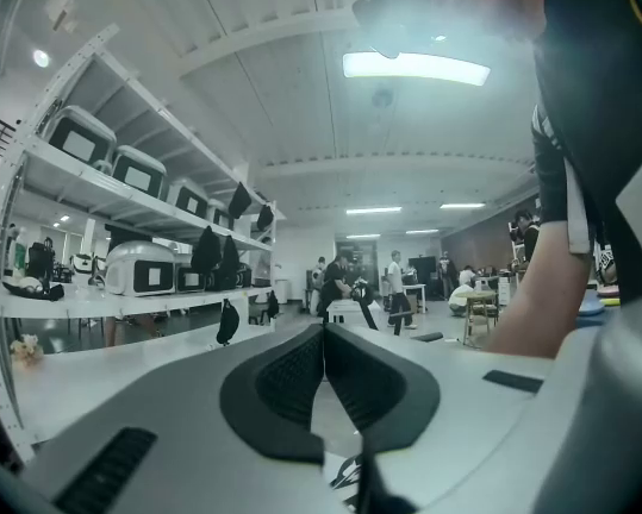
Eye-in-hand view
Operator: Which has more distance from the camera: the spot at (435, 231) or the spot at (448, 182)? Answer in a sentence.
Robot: For the spot at (448, 182) versus the spot at (435, 231), the deeper object is the spot at (435, 231).
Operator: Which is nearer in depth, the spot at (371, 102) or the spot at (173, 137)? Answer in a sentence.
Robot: In the comparison between the spot at (371, 102) and the spot at (173, 137), the closer to the camera is the spot at (173, 137).
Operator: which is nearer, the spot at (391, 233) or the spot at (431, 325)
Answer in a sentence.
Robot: Looking at the spot at (391, 233) and the spot at (431, 325), what sits nearer the lens is the spot at (431, 325).
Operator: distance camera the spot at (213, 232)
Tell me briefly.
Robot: The spot at (213, 232) sits 99 centimetres from the camera.
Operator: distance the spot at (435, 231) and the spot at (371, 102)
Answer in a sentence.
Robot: Measured point to point, the spot at (435, 231) and the spot at (371, 102) are 473 centimetres apart.
